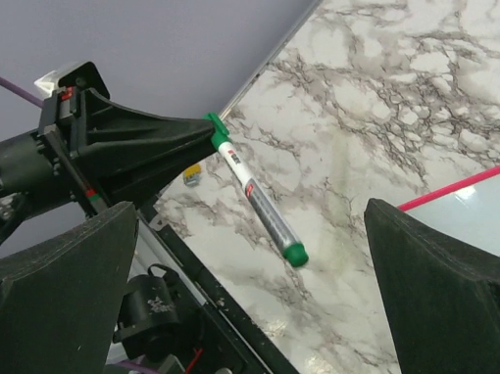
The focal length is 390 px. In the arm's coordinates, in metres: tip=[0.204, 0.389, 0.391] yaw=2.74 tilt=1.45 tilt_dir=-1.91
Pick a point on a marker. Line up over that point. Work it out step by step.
Marker: at (265, 212)
Spot straight below the gripper: (407, 333)
Error right in the image: about -0.020 m
Error up in the image: about 0.024 m
Image right, in the arm's axes = (cos(yaw), sin(yaw)) = (cos(2.74), sin(2.74)) = (-0.920, 0.391)
Image up, in the arm's axes = (-sin(yaw), cos(yaw)) = (-0.391, -0.920)
Move = error right * image right + error up * image up = -0.020 * (-0.920, 0.391) + 0.024 * (-0.391, -0.920) = (0.009, -0.030) m
Target = tip + move = (0.204, 0.389) + (0.009, -0.030) = (0.213, 0.359) m
Length of the move = sqrt(0.009^2 + (-0.030)^2) = 0.031 m
Lined up to begin with (within 0.02 m)? 0.031 >= 0.02, so no
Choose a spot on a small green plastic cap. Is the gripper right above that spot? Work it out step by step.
Small green plastic cap: at (221, 136)
Spot straight below the gripper: (407, 333)
Error right in the image: about -0.049 m
Error up in the image: about 0.081 m
Image right, in the arm's axes = (cos(yaw), sin(yaw)) = (cos(2.74), sin(2.74)) = (-0.920, 0.391)
Image up, in the arm's axes = (-sin(yaw), cos(yaw)) = (-0.391, -0.920)
Move = error right * image right + error up * image up = -0.049 * (-0.920, 0.391) + 0.081 * (-0.391, -0.920) = (0.013, -0.094) m
Target = tip + move = (0.204, 0.389) + (0.013, -0.094) = (0.217, 0.295) m
Length of the move = sqrt(0.013^2 + (-0.094)^2) = 0.095 m
Lined up (within 0.02 m)? 0.095 >= 0.02, so no
